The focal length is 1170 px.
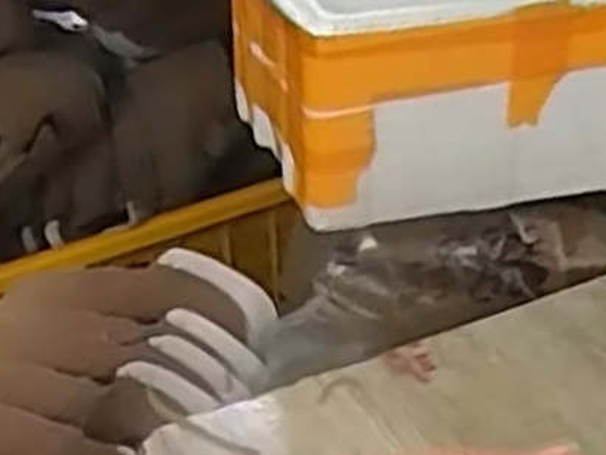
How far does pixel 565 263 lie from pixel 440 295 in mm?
105

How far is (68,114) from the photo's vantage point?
1180mm

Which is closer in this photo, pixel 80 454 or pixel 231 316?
pixel 80 454

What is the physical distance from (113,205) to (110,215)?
52mm

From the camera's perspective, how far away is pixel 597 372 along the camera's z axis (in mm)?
808

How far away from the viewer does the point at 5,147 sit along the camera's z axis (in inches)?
46.20

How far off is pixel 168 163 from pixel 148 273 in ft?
1.543

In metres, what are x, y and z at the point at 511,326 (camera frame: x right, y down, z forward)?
(0.151, 0.072, 0.850)

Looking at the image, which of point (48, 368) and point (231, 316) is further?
point (231, 316)

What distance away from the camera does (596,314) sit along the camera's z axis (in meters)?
0.850

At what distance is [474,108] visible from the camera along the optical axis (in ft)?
2.862

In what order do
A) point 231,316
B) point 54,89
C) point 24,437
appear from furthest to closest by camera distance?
point 54,89, point 231,316, point 24,437

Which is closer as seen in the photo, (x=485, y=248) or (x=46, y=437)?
(x=46, y=437)

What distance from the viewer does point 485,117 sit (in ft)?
2.884

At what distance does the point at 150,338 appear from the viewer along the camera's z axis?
2.885 feet

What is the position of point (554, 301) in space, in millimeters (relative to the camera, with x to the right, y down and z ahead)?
(186, 55, 867)

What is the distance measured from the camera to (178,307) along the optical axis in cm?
90.8

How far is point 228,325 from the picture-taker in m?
0.928

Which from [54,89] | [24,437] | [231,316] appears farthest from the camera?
[54,89]

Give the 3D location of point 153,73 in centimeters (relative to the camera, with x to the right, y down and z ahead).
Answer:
(-16.9, -17.4, 131.8)

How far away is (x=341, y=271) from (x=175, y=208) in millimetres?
404

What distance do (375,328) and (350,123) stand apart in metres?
0.211

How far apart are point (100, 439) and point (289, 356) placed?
0.184 metres
